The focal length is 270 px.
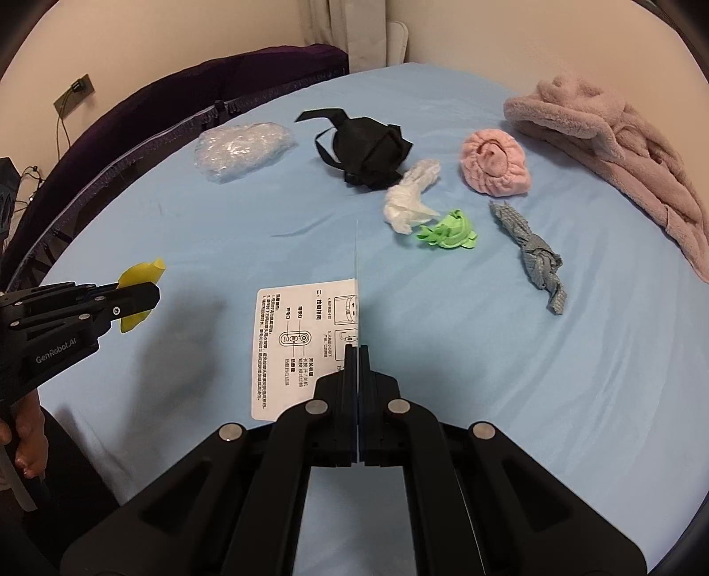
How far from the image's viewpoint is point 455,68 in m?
0.636

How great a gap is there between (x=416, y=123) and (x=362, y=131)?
20.8 centimetres

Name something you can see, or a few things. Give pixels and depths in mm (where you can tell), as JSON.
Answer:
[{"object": "clear plastic bag", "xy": [242, 149]}, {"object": "black bag", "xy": [368, 149], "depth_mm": 249}, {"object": "crumpled white tissue", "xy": [410, 200], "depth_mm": 246}, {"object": "folded printed instruction sheet", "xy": [301, 341], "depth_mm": 160}, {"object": "pink rolled towel", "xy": [494, 164], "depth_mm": 247}, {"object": "green scrap", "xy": [450, 231], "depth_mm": 237}]

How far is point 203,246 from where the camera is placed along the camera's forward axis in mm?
292

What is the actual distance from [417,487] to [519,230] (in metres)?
0.260

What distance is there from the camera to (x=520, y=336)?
0.199 m

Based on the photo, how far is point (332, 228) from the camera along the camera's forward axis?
0.918ft

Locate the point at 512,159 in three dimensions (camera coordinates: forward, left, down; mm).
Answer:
(243, -176, -139)

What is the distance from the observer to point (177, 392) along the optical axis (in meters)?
0.201

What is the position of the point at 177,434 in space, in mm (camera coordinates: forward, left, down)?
(180, 161, 137)

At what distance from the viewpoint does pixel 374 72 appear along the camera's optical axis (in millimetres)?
609

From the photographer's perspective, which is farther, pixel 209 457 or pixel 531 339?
pixel 531 339

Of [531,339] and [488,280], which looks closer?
[531,339]

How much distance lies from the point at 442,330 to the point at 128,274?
23.8cm

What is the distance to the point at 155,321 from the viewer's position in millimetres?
244

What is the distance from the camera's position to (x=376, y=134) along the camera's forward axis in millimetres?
251

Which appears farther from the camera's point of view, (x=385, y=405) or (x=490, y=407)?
(x=490, y=407)

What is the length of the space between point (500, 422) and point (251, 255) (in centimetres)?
28.0
